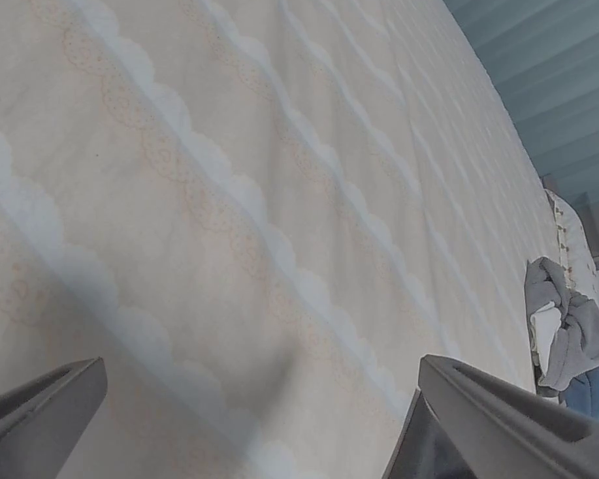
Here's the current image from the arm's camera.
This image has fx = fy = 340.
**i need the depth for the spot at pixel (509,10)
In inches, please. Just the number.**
41.6

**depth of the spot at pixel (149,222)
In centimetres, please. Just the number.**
12.1

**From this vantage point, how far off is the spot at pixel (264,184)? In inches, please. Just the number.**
6.6

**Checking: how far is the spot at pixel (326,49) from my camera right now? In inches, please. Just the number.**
9.7

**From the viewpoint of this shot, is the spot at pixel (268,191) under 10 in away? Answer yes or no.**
yes

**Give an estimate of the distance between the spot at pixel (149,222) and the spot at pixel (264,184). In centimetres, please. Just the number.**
6.5

